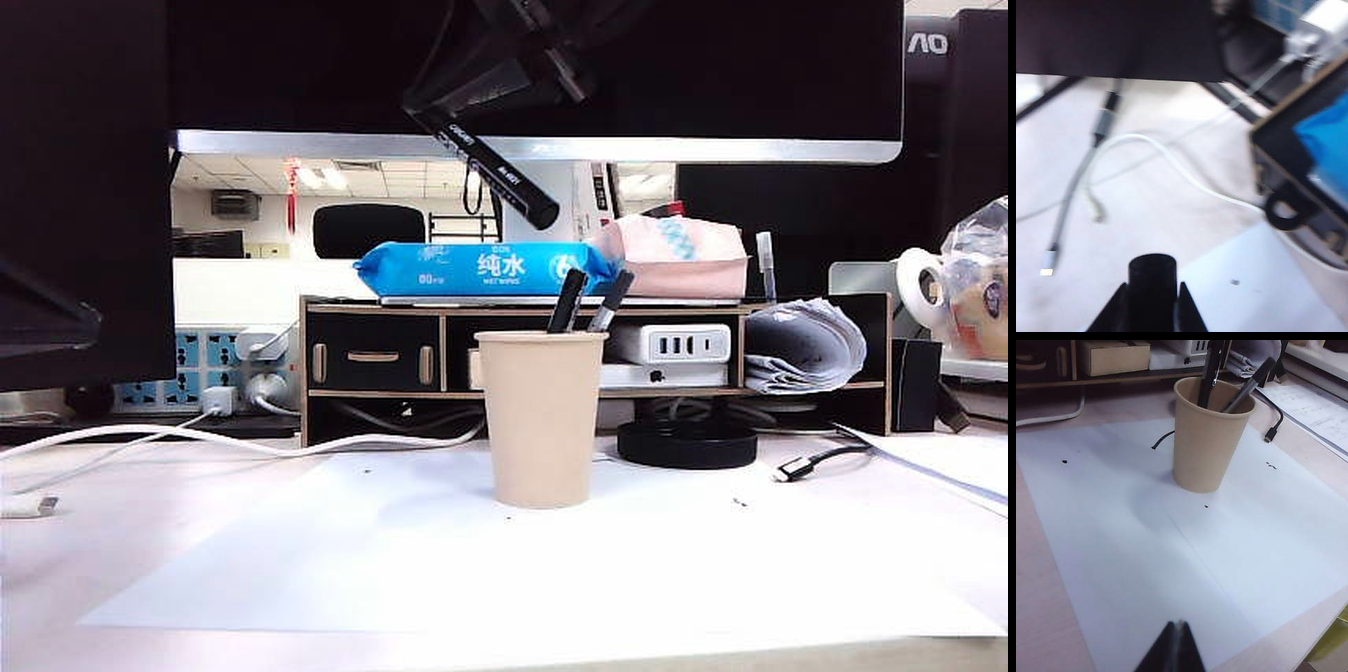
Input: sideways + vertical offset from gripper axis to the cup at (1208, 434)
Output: 0.6 cm right and 0.3 cm up, roughly.
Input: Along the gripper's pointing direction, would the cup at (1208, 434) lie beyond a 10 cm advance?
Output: yes
